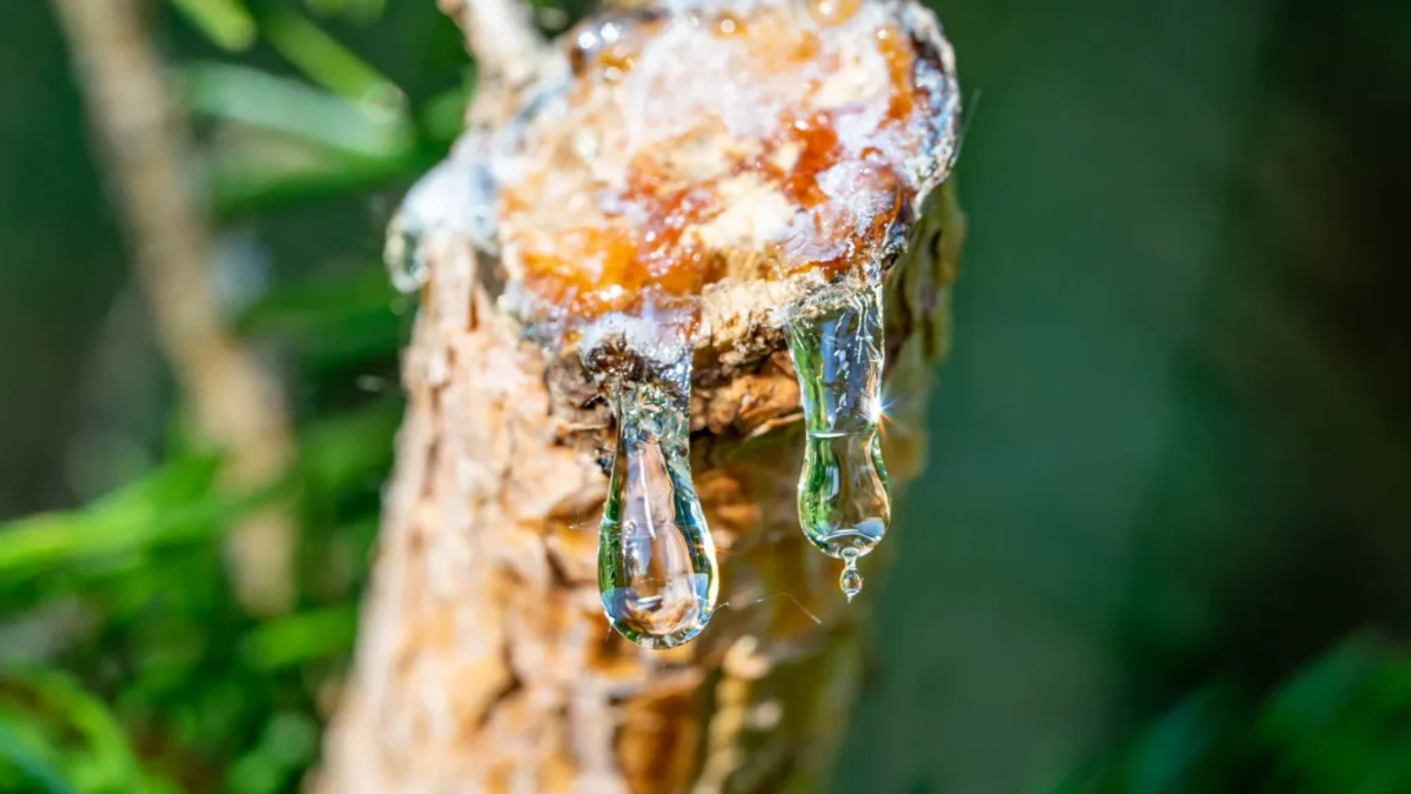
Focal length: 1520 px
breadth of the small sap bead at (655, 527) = 0.7 cm.
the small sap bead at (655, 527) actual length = 1.7 cm.
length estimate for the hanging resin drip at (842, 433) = 1.9 cm.
